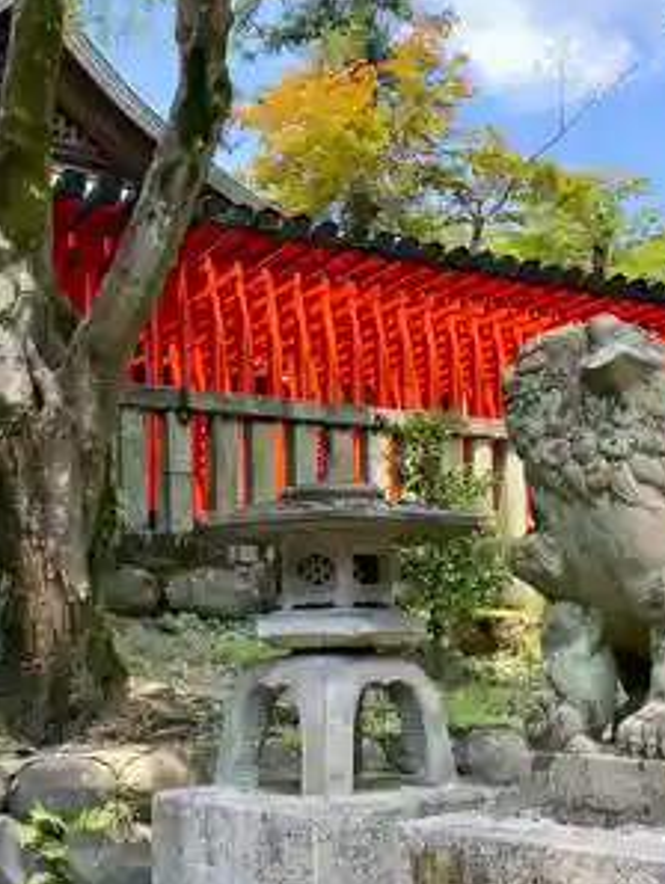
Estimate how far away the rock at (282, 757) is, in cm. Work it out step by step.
Edges: (279, 733), (279, 787)
Physical size ≈ 25.1 cm
Size in pixels = 787 - 733 = 54 px
Focal length ≈ 1130 px
Distance from the camera = focal length · physical size / size in pixels = 1130 · 25.1 / 54 = 525.2 cm
